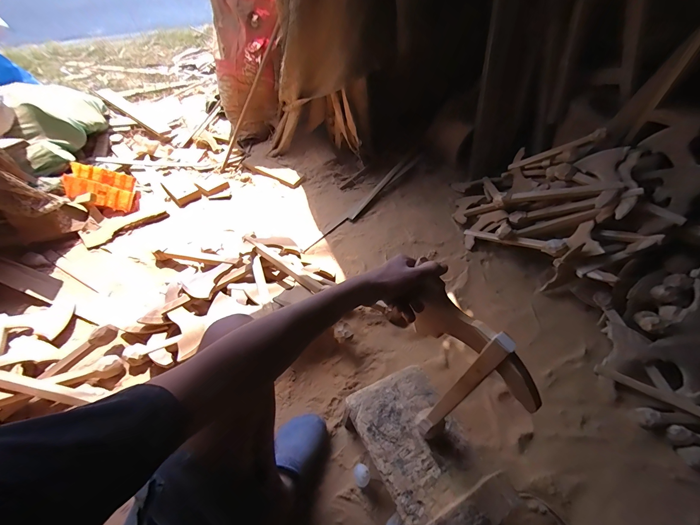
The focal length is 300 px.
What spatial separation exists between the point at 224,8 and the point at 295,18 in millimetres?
400

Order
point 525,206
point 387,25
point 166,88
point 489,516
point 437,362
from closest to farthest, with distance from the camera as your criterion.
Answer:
point 489,516
point 437,362
point 387,25
point 525,206
point 166,88

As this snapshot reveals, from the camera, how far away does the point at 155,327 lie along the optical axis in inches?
34.49

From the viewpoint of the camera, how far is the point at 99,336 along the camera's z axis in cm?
81.5

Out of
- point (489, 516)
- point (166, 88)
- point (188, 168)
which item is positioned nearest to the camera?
point (489, 516)

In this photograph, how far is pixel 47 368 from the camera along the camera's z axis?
770 millimetres

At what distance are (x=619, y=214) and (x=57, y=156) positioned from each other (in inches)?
79.58

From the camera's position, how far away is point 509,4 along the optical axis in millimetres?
1068

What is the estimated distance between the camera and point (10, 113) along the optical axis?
3.613 ft

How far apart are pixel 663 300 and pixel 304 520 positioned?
3.860ft

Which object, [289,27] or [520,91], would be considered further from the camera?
[520,91]

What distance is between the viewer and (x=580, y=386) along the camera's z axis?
2.985 ft

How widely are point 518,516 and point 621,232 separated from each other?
35.28 inches

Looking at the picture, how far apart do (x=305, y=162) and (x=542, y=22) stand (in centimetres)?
112.0

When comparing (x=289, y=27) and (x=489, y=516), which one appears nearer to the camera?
(x=489, y=516)

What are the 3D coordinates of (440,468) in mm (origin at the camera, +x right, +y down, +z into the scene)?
(185, 424, 616)

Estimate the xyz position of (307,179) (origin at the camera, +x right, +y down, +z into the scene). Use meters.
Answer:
(-0.205, -0.404, 1.454)

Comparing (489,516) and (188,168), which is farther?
(188,168)

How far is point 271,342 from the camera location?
0.375 m

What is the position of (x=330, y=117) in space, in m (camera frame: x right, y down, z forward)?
(-0.095, -0.722, 1.498)

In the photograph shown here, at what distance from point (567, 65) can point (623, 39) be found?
169 millimetres

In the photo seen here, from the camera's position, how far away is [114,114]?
1596 mm

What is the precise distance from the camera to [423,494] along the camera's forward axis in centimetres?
58.4
